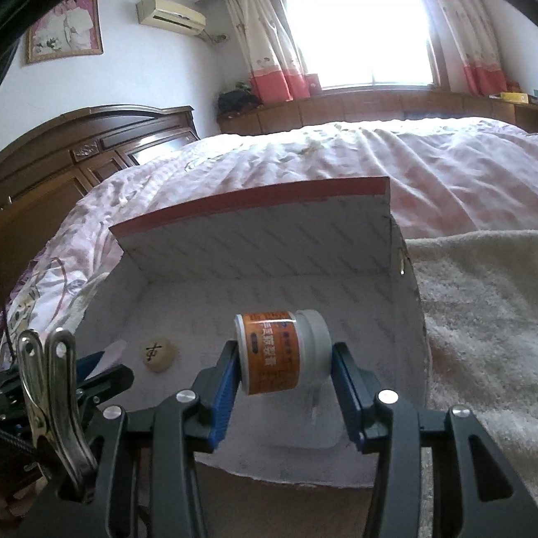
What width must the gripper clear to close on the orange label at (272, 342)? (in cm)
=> 2.2 cm
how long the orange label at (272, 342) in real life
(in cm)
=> 3.6 cm
